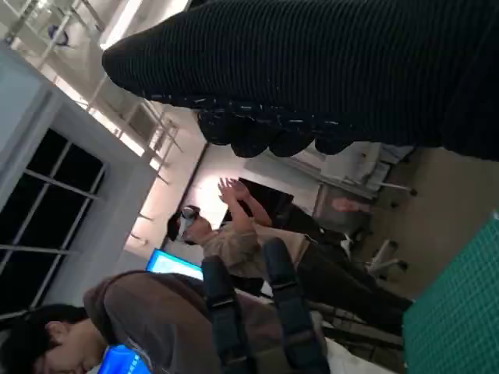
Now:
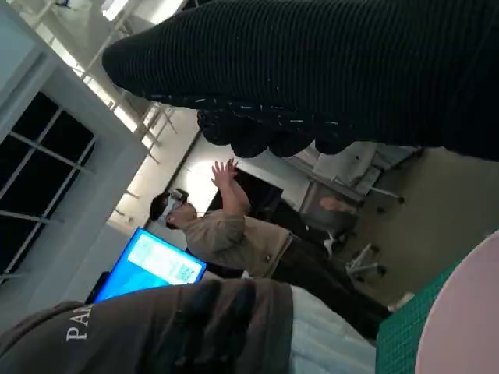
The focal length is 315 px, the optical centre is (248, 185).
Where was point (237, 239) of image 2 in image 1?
[251, 252]
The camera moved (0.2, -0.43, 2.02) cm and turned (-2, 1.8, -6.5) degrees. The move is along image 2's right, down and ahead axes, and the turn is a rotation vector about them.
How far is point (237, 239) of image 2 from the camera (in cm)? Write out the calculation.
Same point in image 1: (251, 252)
Lens distortion: small
With the camera's turn undone = (251, 252) rotated by (2, -1.8, 6.5) degrees = (234, 240)
Disparity in x = 234 − 237 = -3 px, too small to triangulate
Depth by eye ≈ 133.1 cm
